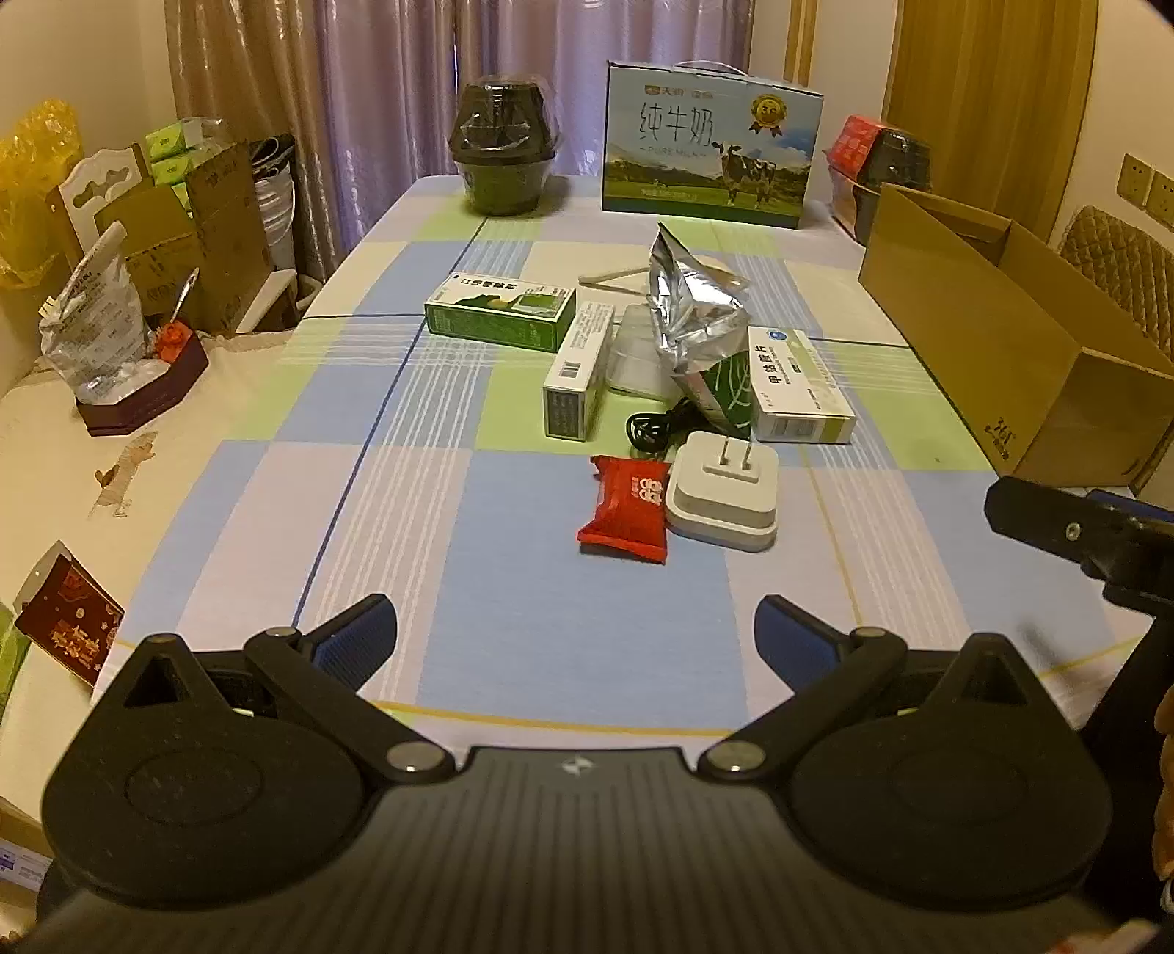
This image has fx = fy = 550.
### Estimate, in the real 3D scene, the distance from the white round container @ (x=632, y=357) to the dark lidded pot @ (x=505, y=147).
35.1 centimeters

### The milk carton case vs the red sweet wrapper, which is nearer the lens?
the red sweet wrapper

### Which one is less deep in the scene, the white plug adapter or the crumpled silver foil bag?
the white plug adapter

### How wide is the white plug adapter, so I know how far to open the claw?
6.1 centimeters

### Out of the dark lidded pot and the checked tablecloth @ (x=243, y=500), which one is the farther away?
the dark lidded pot

